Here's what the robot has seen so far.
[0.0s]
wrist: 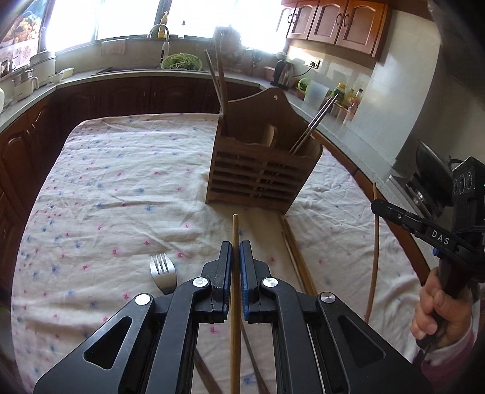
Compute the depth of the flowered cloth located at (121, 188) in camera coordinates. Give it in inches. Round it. roughly 11 in
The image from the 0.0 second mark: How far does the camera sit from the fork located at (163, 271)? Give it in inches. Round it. roughly 7 in
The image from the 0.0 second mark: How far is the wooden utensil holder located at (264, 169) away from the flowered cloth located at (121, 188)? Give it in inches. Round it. roughly 9 in
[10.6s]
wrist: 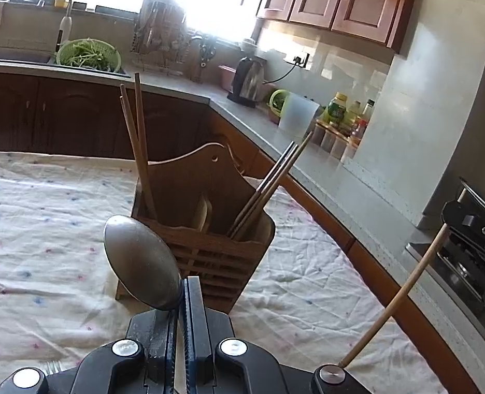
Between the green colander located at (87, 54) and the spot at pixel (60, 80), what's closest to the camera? the spot at pixel (60, 80)
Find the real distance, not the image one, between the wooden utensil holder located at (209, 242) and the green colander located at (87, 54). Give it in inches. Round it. roughly 53 in
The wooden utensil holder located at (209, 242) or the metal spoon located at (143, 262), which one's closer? the metal spoon
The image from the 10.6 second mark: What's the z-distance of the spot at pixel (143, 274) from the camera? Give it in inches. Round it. roughly 4 in
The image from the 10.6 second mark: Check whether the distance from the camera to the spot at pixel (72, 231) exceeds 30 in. no
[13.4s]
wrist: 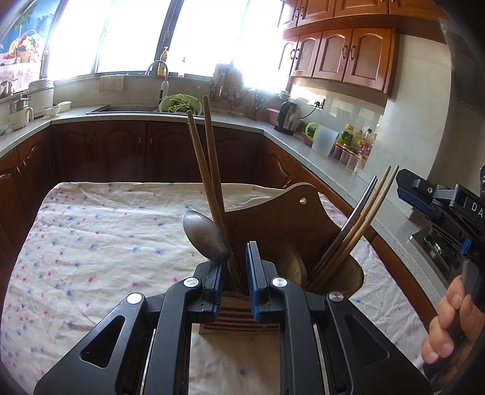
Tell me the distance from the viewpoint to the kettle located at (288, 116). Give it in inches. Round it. roughly 46 in
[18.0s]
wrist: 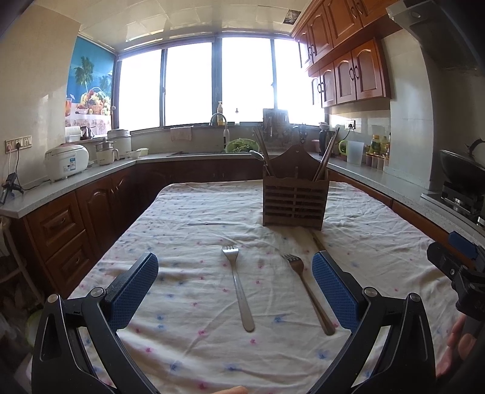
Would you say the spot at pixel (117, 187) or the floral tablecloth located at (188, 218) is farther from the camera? the spot at pixel (117, 187)
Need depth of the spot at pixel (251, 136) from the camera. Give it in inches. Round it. roughly 73 in
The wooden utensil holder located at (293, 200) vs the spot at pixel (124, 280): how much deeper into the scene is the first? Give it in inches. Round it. roughly 13 in
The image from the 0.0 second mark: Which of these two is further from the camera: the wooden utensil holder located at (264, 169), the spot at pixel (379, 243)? the spot at pixel (379, 243)
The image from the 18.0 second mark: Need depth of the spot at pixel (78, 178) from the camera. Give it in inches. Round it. roughly 33 in
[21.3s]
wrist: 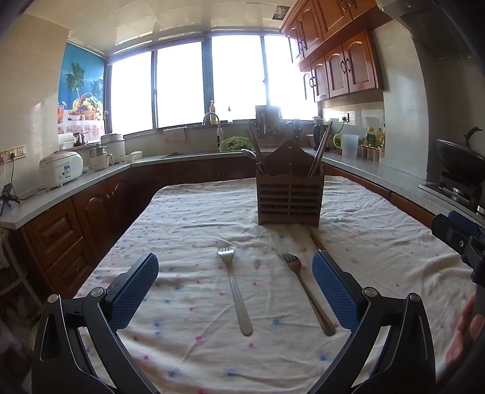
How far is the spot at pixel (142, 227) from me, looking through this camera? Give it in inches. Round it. roughly 17 in
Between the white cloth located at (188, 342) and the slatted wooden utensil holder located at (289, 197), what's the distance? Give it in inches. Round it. roughly 13 in
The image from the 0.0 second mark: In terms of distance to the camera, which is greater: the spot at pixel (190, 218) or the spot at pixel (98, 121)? the spot at pixel (98, 121)
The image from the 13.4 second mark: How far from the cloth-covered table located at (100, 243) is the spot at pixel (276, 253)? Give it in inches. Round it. roughly 11 in
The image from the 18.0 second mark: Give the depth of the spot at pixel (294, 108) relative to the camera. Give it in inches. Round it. roughly 75 in
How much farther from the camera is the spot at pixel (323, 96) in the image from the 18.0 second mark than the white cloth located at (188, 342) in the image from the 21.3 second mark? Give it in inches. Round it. 51 in
